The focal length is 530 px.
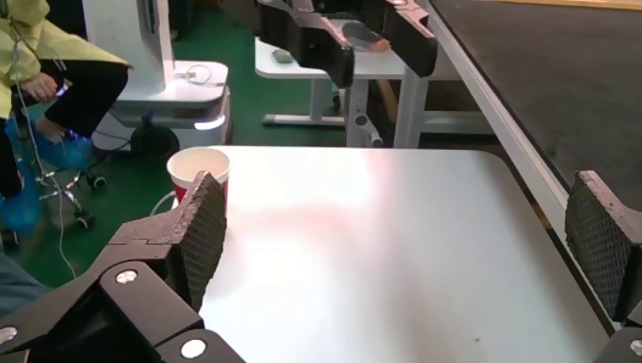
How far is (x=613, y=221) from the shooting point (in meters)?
0.12

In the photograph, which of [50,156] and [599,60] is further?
[50,156]

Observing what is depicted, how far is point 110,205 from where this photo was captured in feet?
7.45

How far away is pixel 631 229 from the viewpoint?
0.11 metres

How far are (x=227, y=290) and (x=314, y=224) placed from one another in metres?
0.18

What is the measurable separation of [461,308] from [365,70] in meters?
0.93

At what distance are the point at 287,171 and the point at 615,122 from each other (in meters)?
0.54

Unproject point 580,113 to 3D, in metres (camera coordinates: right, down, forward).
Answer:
(0.349, -0.091, 0.689)

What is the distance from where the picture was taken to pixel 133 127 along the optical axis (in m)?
2.50

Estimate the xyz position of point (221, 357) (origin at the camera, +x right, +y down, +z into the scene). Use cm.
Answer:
(-1.5, 2.6, 8.2)

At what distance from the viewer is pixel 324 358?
0.65m

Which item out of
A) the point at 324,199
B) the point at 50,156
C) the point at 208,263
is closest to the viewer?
the point at 208,263

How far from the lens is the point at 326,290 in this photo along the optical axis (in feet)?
2.42

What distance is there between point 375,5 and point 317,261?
1.628ft

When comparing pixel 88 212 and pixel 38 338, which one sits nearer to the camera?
pixel 38 338

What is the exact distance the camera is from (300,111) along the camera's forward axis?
9.829 feet

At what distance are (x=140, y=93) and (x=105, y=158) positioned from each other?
1.165 feet

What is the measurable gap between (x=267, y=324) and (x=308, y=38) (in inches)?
18.71

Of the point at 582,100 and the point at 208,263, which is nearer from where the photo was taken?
the point at 208,263

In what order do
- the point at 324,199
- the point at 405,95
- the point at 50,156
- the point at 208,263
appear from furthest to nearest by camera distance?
the point at 50,156 > the point at 405,95 > the point at 324,199 > the point at 208,263

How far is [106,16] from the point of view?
2248mm

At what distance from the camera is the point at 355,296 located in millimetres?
728

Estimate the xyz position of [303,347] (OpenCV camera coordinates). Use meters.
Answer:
(-0.020, 0.203, 0.662)
